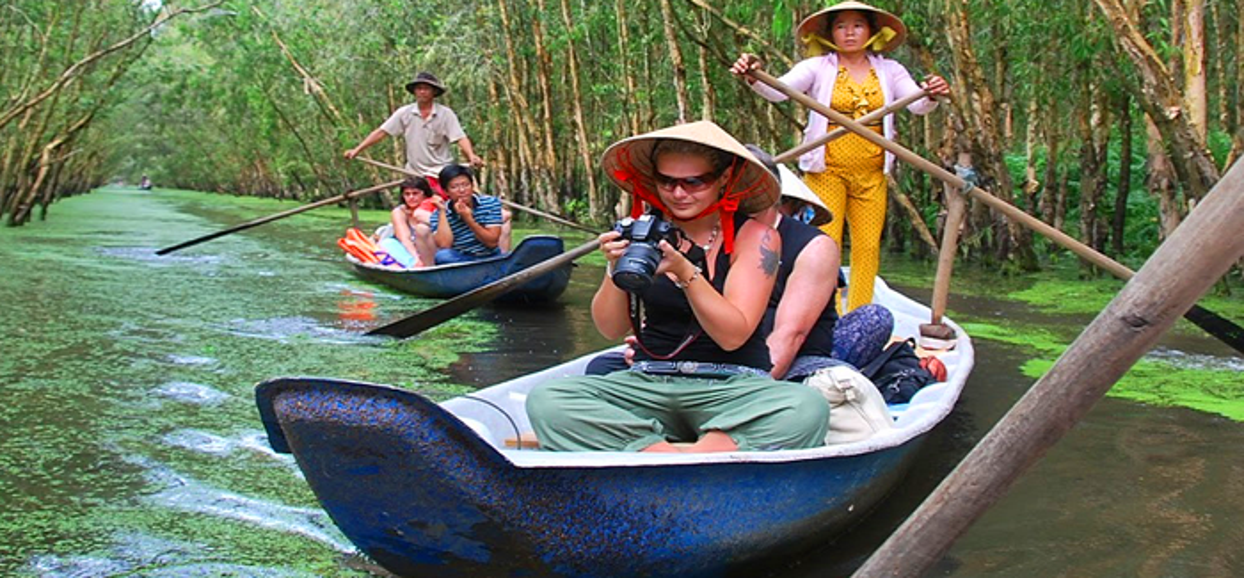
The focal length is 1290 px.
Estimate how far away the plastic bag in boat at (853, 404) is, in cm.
385.5
